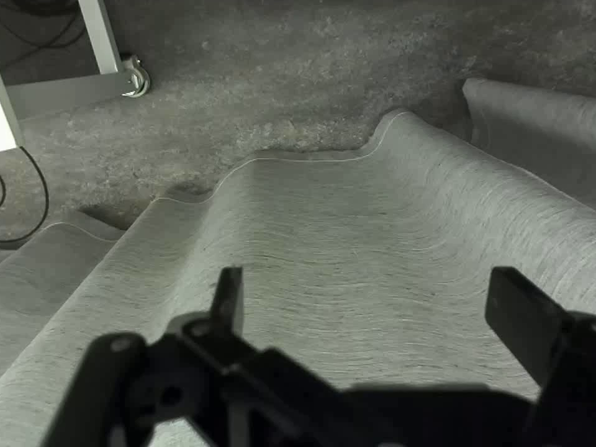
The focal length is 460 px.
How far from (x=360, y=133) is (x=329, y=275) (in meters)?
0.870

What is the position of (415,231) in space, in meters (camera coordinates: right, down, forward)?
(0.185, 0.013, 0.735)

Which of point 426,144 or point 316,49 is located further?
point 316,49

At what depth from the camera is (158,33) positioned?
49.31 inches

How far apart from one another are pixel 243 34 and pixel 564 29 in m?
0.881

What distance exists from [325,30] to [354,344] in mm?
1043

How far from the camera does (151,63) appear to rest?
50.45 inches

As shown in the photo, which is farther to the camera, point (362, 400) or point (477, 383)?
point (477, 383)

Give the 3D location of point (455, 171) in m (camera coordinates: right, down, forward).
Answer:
(0.258, -0.085, 0.764)

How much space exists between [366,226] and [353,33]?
752 millimetres

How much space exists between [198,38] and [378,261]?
36.71 inches

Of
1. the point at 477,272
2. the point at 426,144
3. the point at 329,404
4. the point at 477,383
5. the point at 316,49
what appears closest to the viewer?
the point at 329,404

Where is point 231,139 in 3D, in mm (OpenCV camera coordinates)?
(-201, -254, 1369)

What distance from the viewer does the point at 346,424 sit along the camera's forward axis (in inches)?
2.99

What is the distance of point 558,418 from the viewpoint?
0.079m

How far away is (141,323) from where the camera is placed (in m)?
0.609

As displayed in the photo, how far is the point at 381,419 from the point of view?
0.258 ft

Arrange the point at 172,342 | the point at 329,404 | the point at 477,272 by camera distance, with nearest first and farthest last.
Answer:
the point at 329,404 → the point at 172,342 → the point at 477,272

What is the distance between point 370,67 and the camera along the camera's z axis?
130.8cm

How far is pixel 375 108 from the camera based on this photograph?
1.348m

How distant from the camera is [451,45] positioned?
4.246 ft

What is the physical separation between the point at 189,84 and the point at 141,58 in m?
0.148

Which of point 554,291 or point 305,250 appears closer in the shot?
point 554,291
